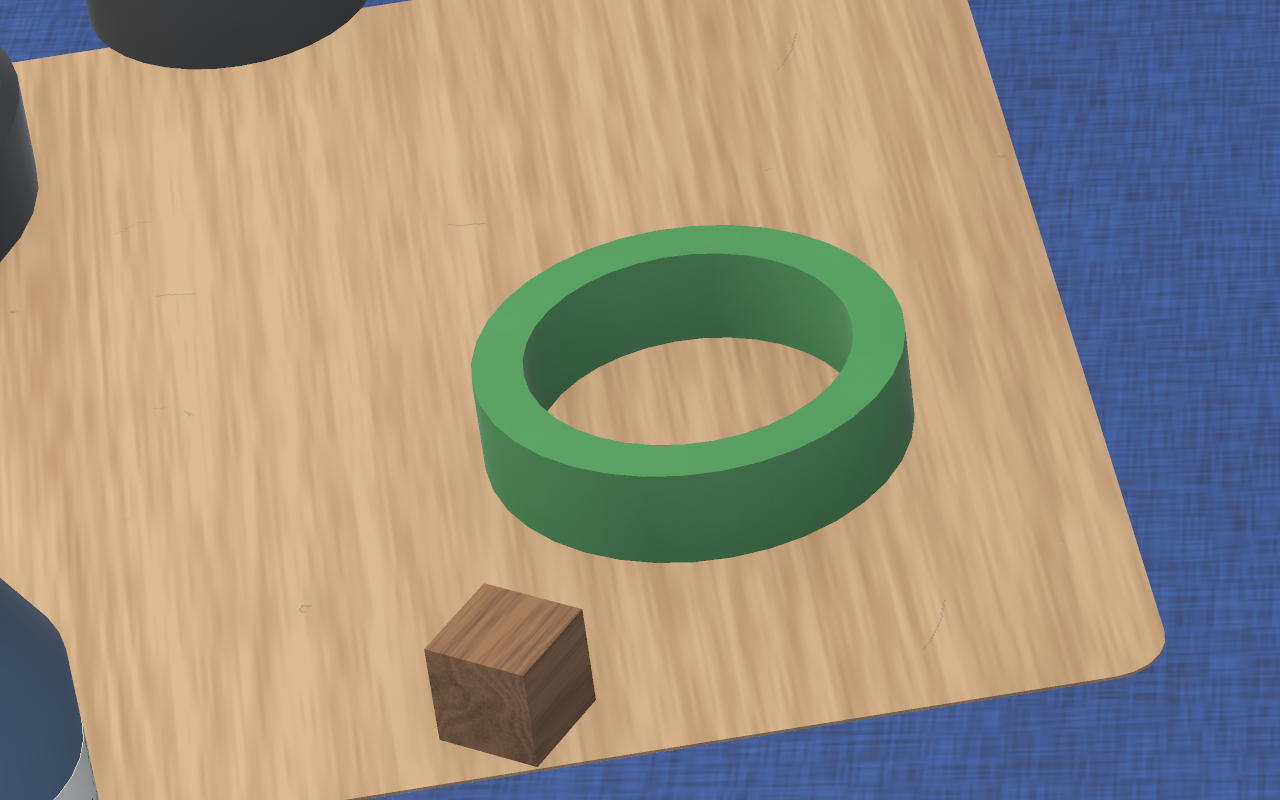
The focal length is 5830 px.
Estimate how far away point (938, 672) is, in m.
1.260
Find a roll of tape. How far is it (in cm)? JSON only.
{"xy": [700, 479], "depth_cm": 129.0}
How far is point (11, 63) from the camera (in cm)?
145.2
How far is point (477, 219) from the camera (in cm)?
142.7
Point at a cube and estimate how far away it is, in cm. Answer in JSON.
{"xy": [510, 674], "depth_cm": 123.7}
